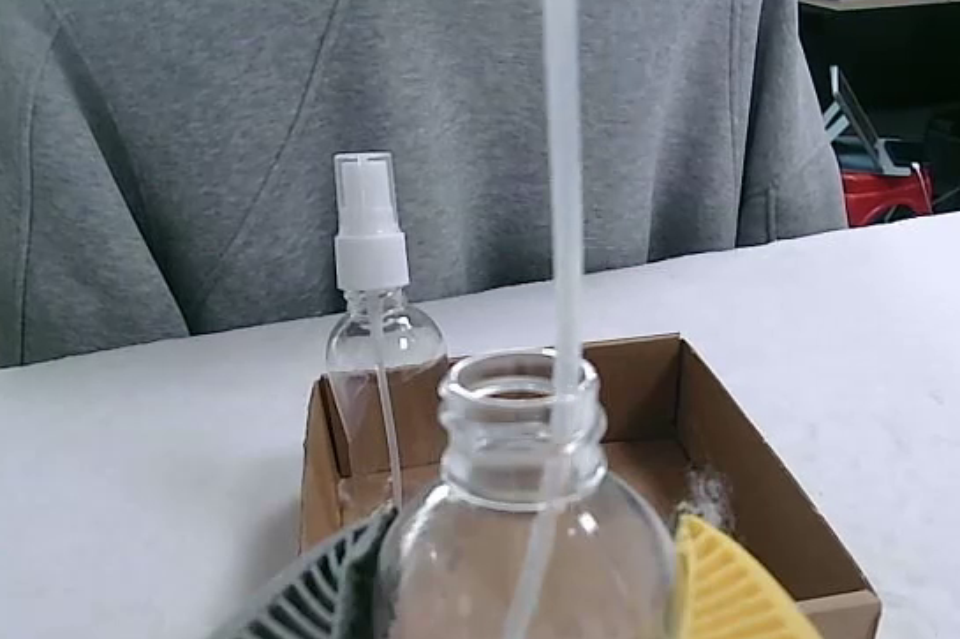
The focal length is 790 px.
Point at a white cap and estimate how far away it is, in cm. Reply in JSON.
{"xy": [370, 249], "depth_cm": 26.1}
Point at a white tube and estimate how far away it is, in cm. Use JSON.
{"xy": [370, 294], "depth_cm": 26.9}
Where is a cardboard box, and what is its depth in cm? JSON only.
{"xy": [675, 421], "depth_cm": 38.4}
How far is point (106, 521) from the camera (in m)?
0.361
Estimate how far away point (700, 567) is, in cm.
10.7
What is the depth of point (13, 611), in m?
0.320
